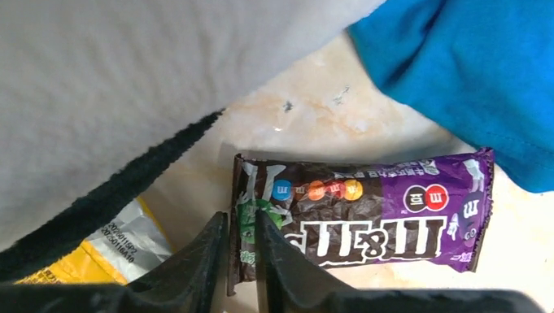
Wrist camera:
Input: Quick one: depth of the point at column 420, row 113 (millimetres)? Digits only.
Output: 174
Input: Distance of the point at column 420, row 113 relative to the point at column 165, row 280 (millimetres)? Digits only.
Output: 144
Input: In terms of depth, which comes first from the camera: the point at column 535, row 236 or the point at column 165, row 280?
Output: point at column 165, row 280
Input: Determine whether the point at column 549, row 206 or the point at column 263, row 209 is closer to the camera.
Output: point at column 263, row 209
